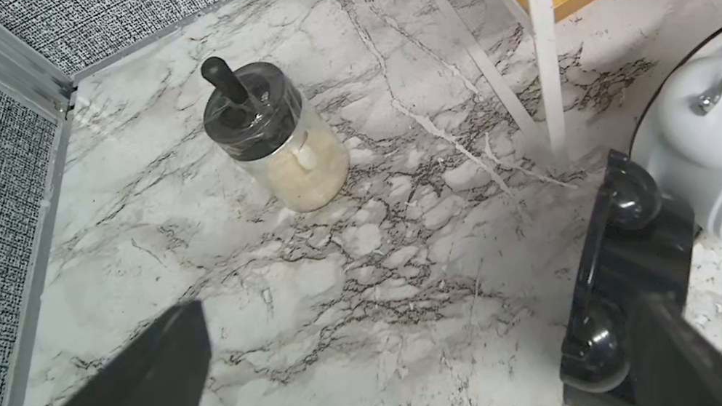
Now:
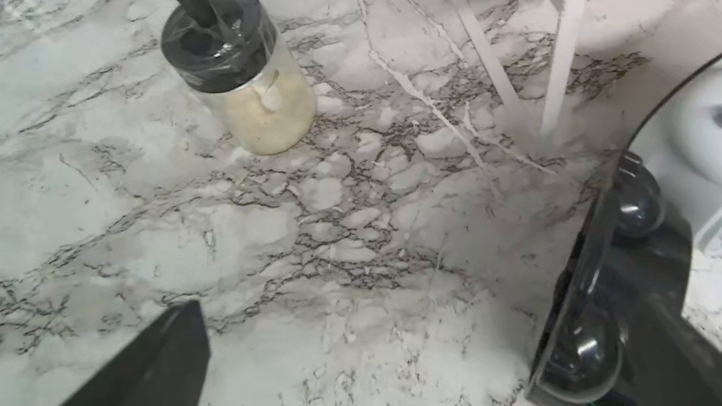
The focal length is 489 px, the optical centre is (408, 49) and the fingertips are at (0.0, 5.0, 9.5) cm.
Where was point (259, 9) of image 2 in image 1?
[283, 79]
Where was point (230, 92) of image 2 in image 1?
[267, 157]
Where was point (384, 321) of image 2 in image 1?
[433, 352]
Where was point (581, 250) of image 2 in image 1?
[585, 248]
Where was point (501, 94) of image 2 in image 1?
[517, 120]
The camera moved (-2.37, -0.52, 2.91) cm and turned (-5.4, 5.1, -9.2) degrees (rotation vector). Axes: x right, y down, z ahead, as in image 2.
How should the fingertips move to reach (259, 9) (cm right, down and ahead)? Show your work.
Same point in image 1: (283, 79)
Lens distortion: small
Corrected for the turn = (283, 79) rotated by (5.4, -5.1, 9.2) degrees = (236, 9)
Disparity in x = 236 − 259 = -23 px
Pixels from centre = 236 − 408 = -172 px
Depth = (focal length × move right − pixels from centre × move ahead) / disparity = (489 × (-2.37) − (-172) × 2.91) / (-23) = (-1158.93 − (-500.52)) / (-23) = -658.41 / (-23) = 28.6 cm
Right of the camera ≈ -8.8 cm
Down from the camera ≈ -2.2 cm
From the fingertips = (right, down, depth) − fingertips = (-8.8, -2.2, 28.6) − (0.0, 5.0, 9.5) = (-8.8, -7.2, 19.1) cm
If I closed now, would that point be between the fingertips? no
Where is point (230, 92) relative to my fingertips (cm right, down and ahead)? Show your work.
Same point in image 1: (267, 157)
Lens distortion: small, but non-square pixels can throw off triangulation
Estimated depth ≈ 28.8 cm
Right of the camera ≈ -10.5 cm
Down from the camera ≈ 2.3 cm
From the fingertips = (right, down, depth) − fingertips = (-10.5, 2.3, 28.8) − (0.0, 5.0, 9.5) = (-10.5, -2.7, 19.3) cm
If I closed now, would that point be between the fingertips? no
